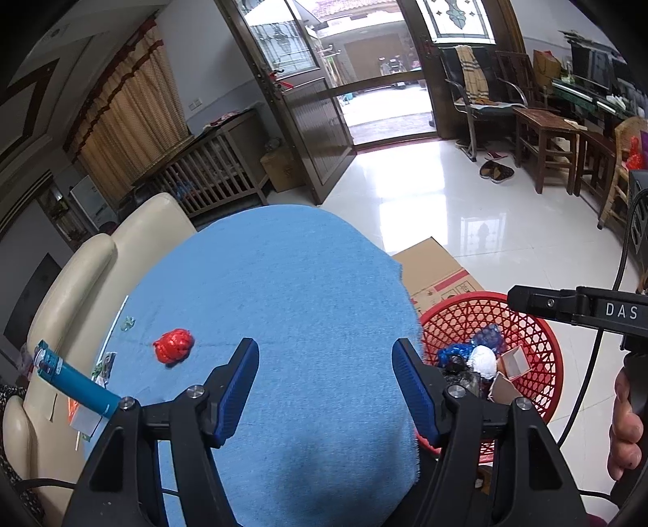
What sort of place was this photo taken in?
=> It is a room in a home, with an open door leading outside.
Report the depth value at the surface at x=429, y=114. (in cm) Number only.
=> 215.8
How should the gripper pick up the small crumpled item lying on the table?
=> Pinch it gently from both sides
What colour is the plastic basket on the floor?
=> Red
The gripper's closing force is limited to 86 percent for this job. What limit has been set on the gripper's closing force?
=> The closing force is limited to 86 percent.
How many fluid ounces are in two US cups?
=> 16 fluid ounces
